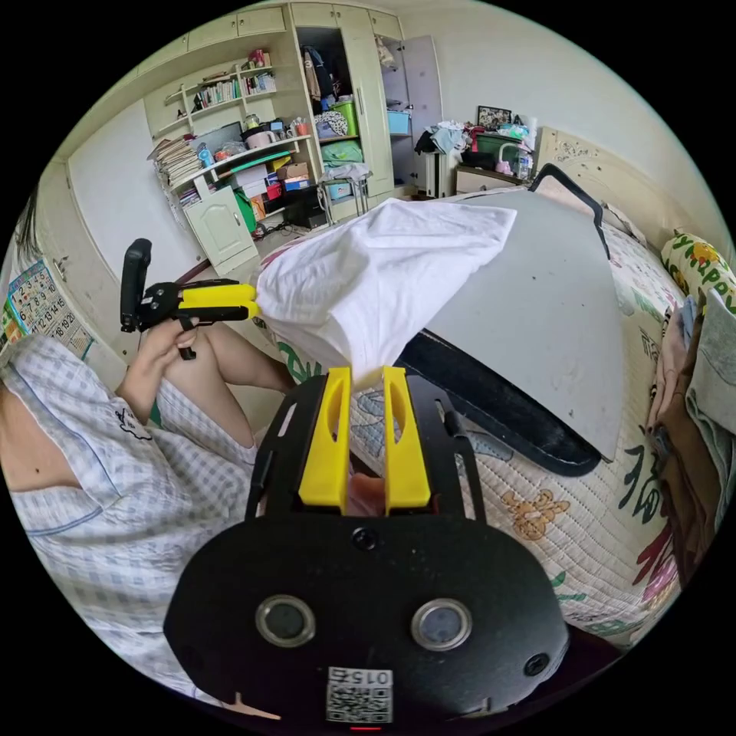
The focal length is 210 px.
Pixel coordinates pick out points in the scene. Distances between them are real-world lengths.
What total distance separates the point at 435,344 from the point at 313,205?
218.4cm

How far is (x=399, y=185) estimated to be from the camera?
208.1cm

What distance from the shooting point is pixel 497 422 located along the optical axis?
148mm

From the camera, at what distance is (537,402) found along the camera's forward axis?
5.69 inches

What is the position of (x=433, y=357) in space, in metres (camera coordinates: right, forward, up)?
(0.059, 0.188, 0.014)

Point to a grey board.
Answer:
[536,314]

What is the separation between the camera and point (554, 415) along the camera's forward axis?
13.5 centimetres

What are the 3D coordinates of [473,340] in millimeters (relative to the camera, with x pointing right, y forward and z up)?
(100, 189, 31)

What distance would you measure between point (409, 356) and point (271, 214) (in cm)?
242.9

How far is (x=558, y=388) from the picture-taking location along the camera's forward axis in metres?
0.147

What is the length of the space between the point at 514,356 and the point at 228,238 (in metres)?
2.149

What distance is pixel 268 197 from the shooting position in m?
1.566

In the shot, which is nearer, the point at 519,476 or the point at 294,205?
the point at 519,476

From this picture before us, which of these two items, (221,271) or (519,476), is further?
(221,271)

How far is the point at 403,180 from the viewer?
2.148 metres

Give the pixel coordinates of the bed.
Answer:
[567,513]

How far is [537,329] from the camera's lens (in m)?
0.187

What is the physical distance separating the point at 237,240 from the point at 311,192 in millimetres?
801

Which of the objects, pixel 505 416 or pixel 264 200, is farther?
pixel 264 200
